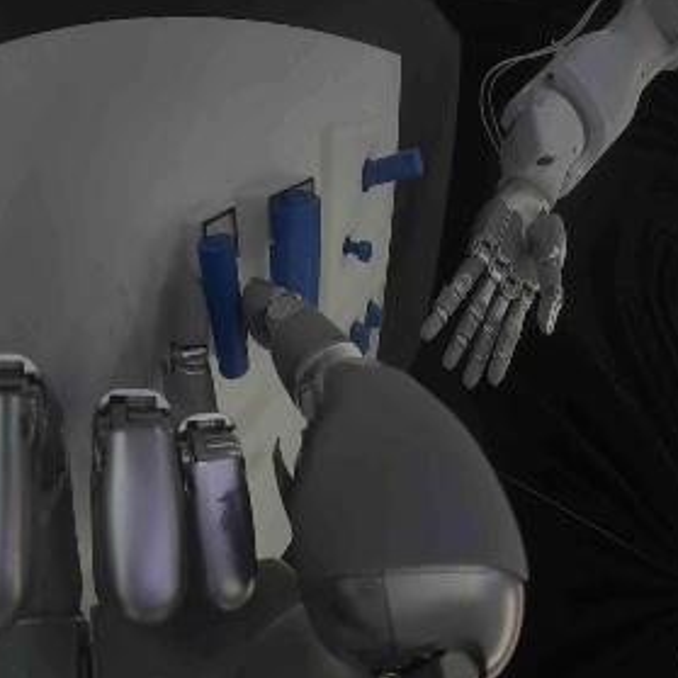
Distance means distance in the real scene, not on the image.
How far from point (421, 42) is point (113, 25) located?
15.89 inches

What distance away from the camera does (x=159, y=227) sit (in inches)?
4.64

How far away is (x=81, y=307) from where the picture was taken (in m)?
0.093

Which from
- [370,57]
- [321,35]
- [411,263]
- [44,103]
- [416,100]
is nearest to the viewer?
[44,103]

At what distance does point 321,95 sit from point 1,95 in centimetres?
18.4

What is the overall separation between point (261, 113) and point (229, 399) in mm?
130

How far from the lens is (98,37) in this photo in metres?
0.075

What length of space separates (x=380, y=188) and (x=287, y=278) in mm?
190

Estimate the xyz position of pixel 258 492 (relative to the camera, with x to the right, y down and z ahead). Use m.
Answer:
(-0.058, 0.093, 0.233)

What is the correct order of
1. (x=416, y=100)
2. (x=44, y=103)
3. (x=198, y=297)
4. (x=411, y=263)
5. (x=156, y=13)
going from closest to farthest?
(x=44, y=103) < (x=156, y=13) < (x=198, y=297) < (x=416, y=100) < (x=411, y=263)

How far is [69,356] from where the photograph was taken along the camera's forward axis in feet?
0.301

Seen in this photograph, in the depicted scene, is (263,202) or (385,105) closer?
(263,202)

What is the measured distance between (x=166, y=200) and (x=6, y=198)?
0.064 m

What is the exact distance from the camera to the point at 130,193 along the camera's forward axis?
10.3 cm

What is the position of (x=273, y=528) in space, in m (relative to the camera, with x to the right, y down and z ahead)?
(-0.059, 0.147, 0.293)

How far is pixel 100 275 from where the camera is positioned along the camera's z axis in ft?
0.323

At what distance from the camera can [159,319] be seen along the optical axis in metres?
0.128

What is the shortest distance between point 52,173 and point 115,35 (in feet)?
0.156

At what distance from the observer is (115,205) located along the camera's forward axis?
9.8 cm

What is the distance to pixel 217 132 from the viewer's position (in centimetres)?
13.4

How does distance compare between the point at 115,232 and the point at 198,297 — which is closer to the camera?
the point at 115,232

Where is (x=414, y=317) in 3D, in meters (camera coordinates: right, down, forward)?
(0.142, -0.034, 0.621)

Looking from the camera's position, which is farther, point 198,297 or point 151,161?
point 198,297
